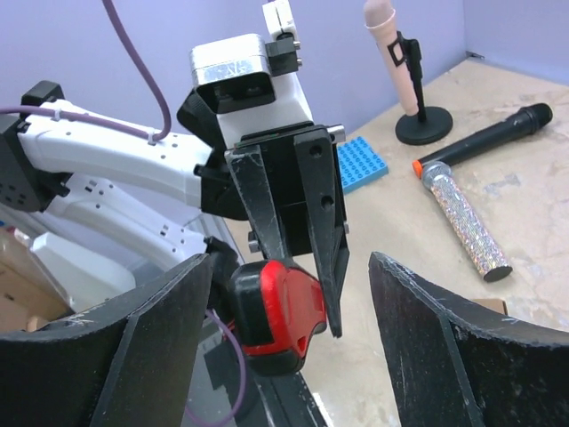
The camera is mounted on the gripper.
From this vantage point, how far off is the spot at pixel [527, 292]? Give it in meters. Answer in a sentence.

In this image, the depth of the spot at pixel [527, 292] is roughly 0.451 meters.

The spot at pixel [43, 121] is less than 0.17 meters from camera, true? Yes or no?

no

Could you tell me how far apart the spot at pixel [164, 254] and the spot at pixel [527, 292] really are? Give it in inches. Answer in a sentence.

A string stretched from the spot at pixel [164, 254] to the spot at pixel [527, 292] would measure 18.9 inches.

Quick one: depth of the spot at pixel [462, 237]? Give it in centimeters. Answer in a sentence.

The z-distance from the camera to the spot at pixel [462, 237] is 50.8 centimeters.

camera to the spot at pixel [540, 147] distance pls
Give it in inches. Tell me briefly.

The spot at pixel [540, 147] sits 23.2 inches from the camera.

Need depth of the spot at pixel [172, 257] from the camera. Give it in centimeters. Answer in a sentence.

In this image, the depth of the spot at pixel [172, 257] is roughly 47.0 centimeters.

